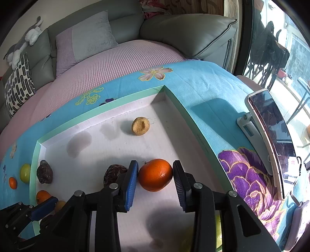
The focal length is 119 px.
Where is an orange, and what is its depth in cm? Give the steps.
Pixel: (155, 175)
Opposite edges: (144, 163), (166, 186)
Span in pixels = √((166 - 144)² + (186 - 163)²) = 32 px
Actual span ≈ 3.0 cm
Distance from the camera = focal length × actual span / span in pixels = 119 × 3.0 / 32 = 11.2 cm
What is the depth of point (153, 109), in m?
0.197
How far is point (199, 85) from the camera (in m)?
0.221
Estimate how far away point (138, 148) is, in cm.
15.9
